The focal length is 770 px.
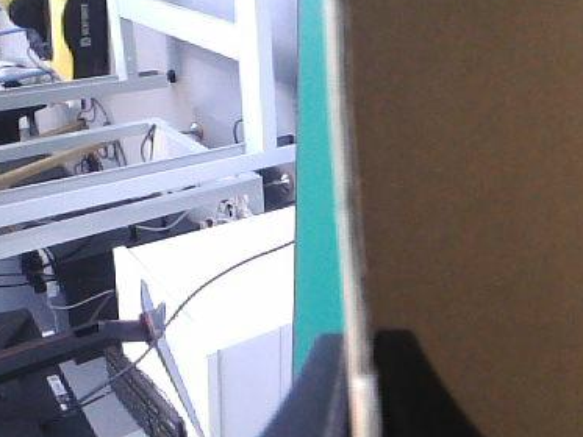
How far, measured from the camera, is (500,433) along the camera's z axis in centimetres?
16.0

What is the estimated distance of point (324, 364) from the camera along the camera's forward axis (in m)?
0.104

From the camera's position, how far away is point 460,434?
0.086m

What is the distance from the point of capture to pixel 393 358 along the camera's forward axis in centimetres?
10.5

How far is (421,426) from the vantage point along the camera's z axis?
8.7 cm

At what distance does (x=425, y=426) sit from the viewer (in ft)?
0.287
